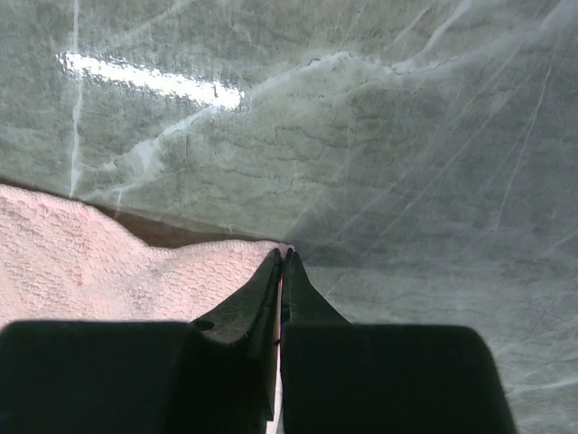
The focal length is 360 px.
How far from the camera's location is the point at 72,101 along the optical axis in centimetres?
12.2

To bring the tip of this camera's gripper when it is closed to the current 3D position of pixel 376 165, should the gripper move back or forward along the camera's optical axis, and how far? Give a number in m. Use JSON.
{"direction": "back", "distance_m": 0.030}

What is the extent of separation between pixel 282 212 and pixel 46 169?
0.10m

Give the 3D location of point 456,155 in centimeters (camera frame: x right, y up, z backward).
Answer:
(5.1, 1.9, -11.3)

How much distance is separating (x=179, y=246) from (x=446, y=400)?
14.4 cm

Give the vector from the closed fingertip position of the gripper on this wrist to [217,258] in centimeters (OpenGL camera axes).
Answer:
(-3.0, 0.0, -0.8)

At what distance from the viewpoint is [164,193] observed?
141mm

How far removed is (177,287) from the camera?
6.76 inches

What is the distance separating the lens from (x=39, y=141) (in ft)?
0.44

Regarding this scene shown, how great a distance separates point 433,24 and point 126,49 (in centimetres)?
9.0

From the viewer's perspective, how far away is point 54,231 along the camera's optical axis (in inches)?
6.36

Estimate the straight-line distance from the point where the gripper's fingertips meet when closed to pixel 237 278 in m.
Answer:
0.03

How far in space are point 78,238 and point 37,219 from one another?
19 millimetres

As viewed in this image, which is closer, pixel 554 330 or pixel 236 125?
pixel 236 125

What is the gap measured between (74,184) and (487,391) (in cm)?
16.1

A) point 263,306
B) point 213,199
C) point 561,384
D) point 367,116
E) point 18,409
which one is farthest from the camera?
point 561,384

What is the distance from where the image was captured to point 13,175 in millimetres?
148

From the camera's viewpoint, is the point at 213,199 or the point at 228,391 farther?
the point at 213,199

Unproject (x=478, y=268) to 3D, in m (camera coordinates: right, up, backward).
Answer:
(0.072, -0.021, -0.140)

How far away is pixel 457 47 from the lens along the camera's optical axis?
0.10 metres

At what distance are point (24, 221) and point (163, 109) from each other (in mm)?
97

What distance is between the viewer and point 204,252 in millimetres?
156

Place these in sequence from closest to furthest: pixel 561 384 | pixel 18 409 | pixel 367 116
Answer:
pixel 18 409, pixel 367 116, pixel 561 384

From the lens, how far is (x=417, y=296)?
0.507 feet

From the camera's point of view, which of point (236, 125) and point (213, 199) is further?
point (213, 199)

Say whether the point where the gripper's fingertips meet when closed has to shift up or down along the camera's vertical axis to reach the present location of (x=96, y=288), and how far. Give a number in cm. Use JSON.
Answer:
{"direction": "down", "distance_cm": 1.9}

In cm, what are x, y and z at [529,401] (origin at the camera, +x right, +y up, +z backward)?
(12.8, -10.2, -19.2)
